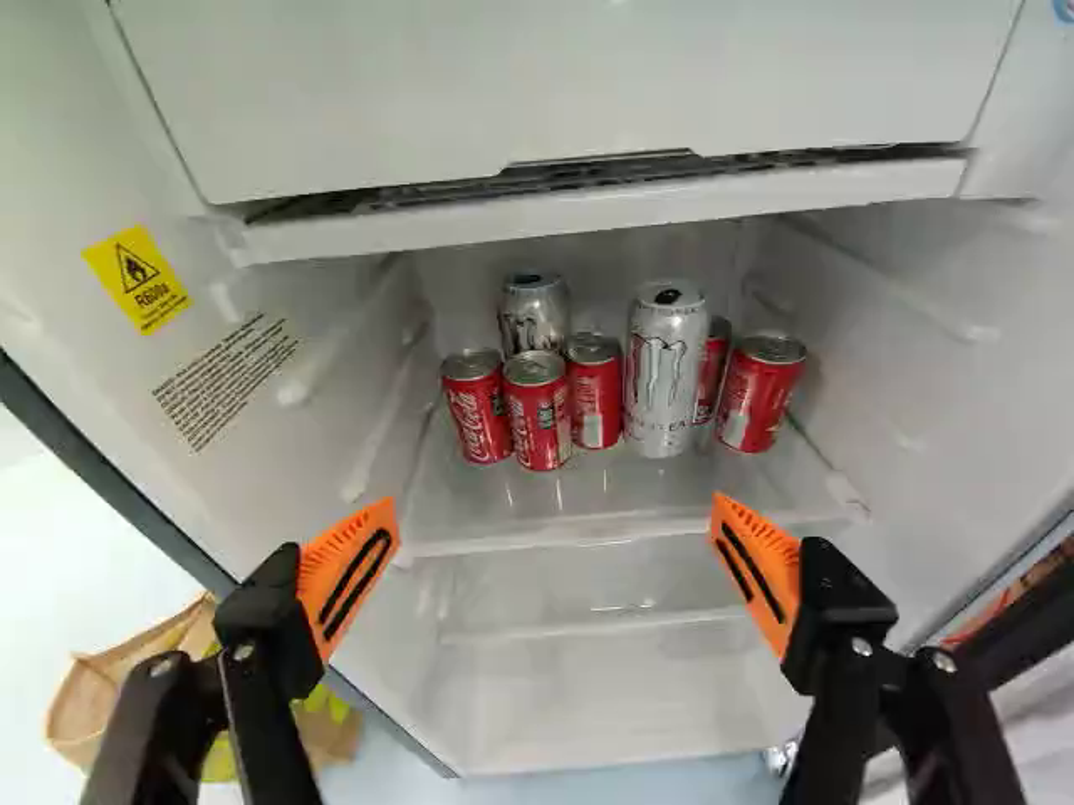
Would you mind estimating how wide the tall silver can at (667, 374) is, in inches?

2.3 in.

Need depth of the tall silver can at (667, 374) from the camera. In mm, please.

319 mm.

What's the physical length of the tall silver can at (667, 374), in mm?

154 mm.

